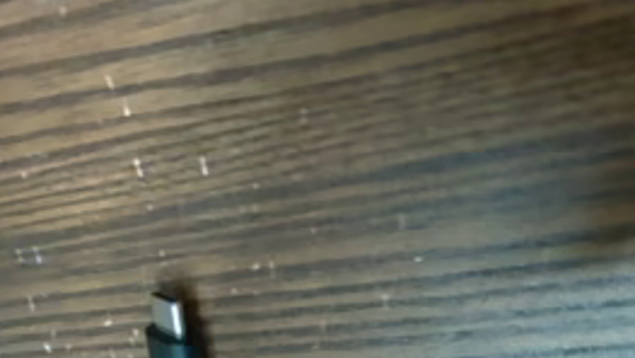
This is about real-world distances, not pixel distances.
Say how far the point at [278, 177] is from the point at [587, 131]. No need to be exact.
51 millimeters or so.
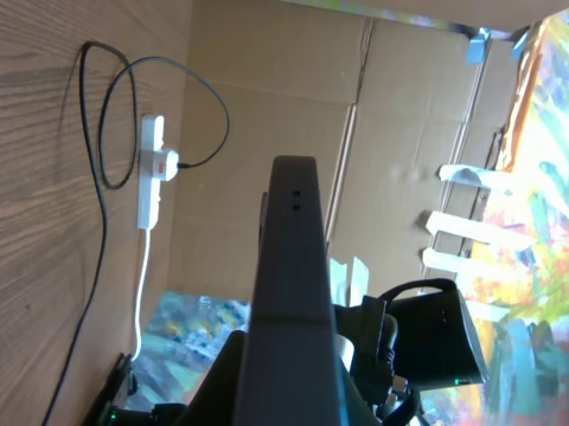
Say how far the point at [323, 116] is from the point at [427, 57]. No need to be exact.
306 millimeters or so.
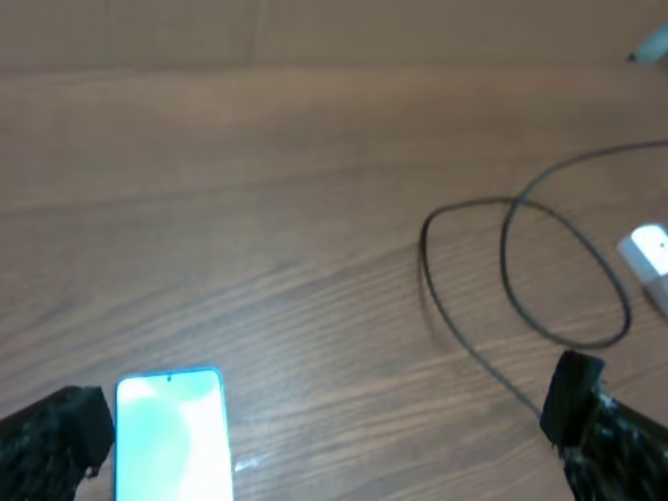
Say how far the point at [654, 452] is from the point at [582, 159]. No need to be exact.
643 millimeters or so.
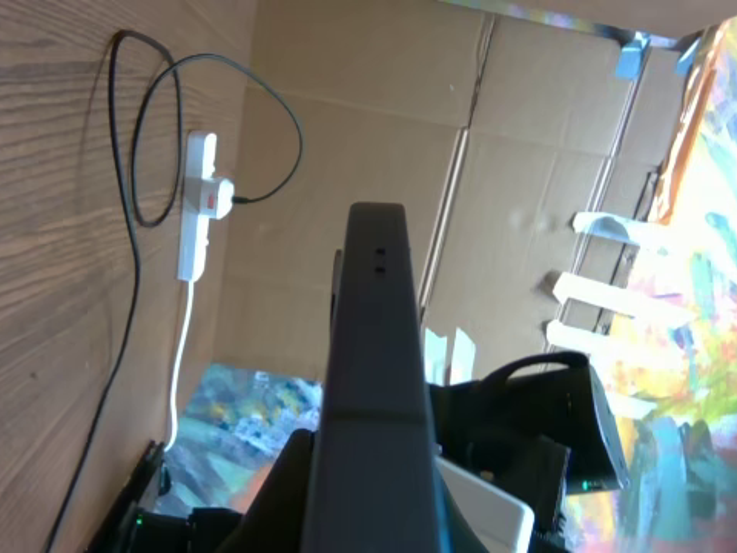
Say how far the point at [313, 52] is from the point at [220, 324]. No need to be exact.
592 millimeters or so.
